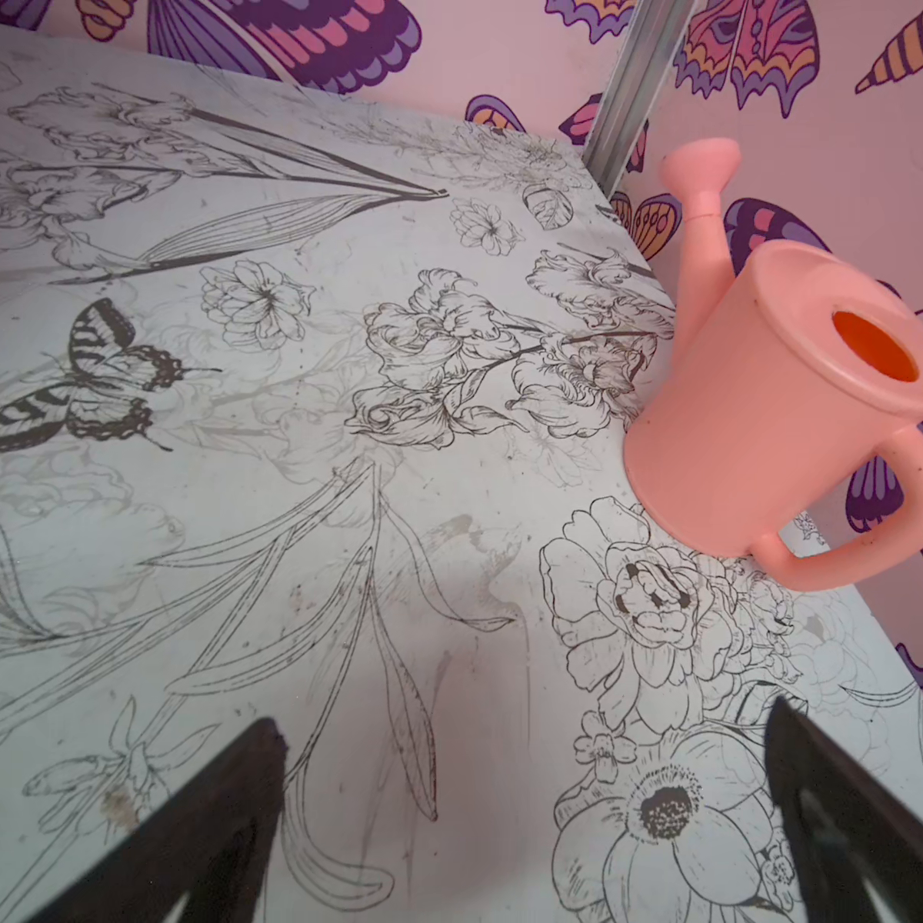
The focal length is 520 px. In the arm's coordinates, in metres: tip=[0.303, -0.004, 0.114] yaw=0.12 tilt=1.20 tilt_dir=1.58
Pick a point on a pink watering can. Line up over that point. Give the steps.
Pink watering can: at (785, 401)
Where the gripper would land: (440, 834)
Gap right in the image ~ 0.107 m
Gap up in the image ~ 0.125 m
Image right, in the arm's axes = (cos(yaw), sin(yaw)) = (cos(0.12), sin(0.12)) = (0.993, 0.120)
Image up, in the arm's axes = (-sin(yaw), cos(yaw)) = (-0.120, 0.993)
Move = gap right * image right + gap up * image up = 0.107 * (0.993, 0.120) + 0.125 * (-0.120, 0.993) = (0.091, 0.137) m
Goal = tip + move = (0.303, -0.004) + (0.091, 0.137) = (0.394, 0.133) m
Length of the move = sqrt(0.091**2 + 0.137**2) = 0.164 m
Lined up already (within 0.02 m)? 0.164 >= 0.02, so no
